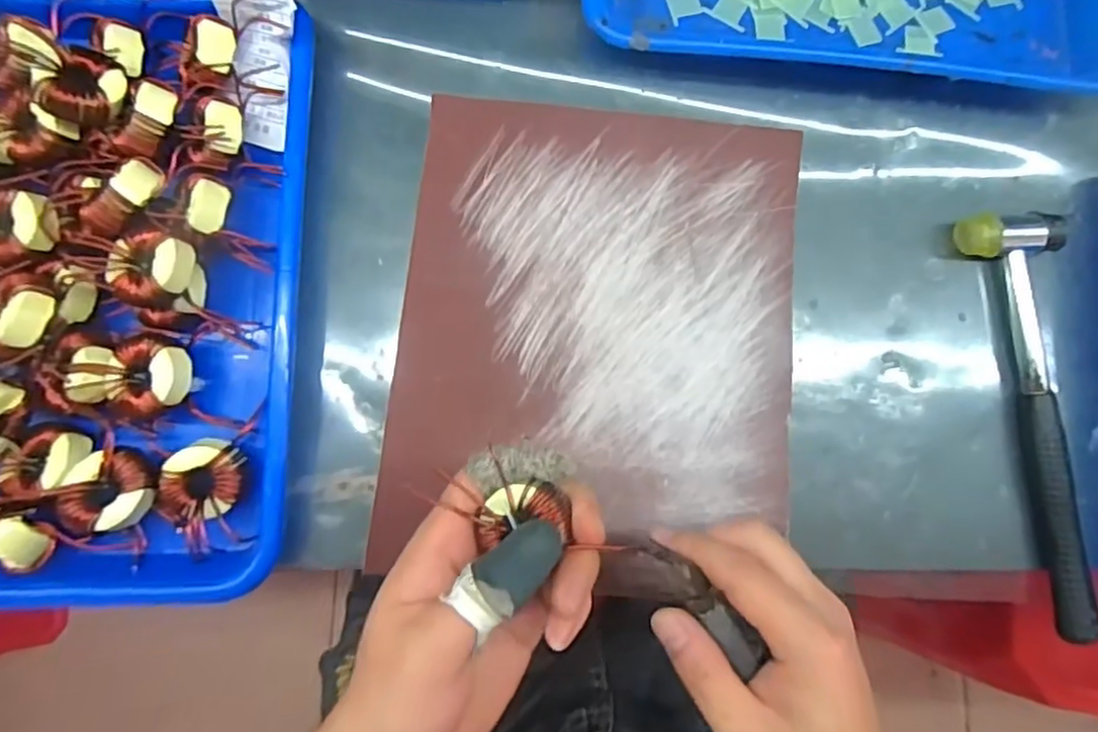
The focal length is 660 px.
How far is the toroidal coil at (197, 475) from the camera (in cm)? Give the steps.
Opposite edges: (159, 480), (244, 480)
True span ~ 4.5 cm
Apparent span = 244 - 159 = 85 px
Depth = focal length * true span / apparent span = 660 * 4.5 / 85 = 34.9 cm
